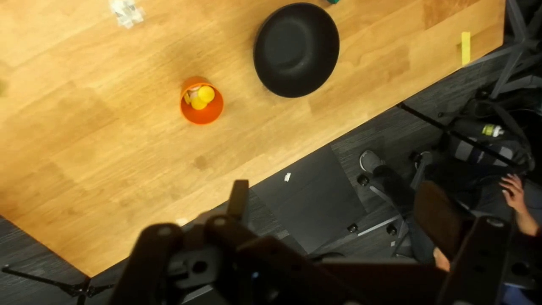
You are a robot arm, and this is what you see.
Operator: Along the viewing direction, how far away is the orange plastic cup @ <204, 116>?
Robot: about 57.9 cm
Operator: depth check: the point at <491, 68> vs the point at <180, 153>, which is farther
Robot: the point at <491, 68>
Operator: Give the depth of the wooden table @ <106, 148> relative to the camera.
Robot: about 61.0 cm
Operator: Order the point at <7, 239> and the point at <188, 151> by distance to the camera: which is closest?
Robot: the point at <188, 151>
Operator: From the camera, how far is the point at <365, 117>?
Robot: about 77.3 cm
